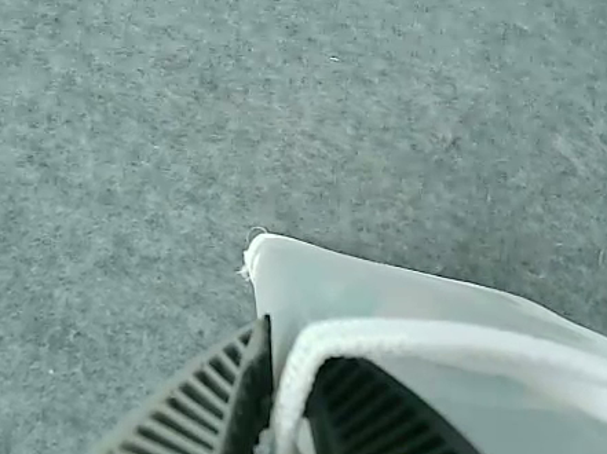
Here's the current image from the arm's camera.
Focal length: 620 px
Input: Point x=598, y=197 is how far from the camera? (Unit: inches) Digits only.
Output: 14.5
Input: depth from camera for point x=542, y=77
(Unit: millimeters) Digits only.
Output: 396
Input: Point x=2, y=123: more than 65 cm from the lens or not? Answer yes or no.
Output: No.
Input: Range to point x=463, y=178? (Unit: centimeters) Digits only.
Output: 36.0
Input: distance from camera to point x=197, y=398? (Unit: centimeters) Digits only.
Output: 10.9
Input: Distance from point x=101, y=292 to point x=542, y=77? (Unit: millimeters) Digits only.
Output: 295
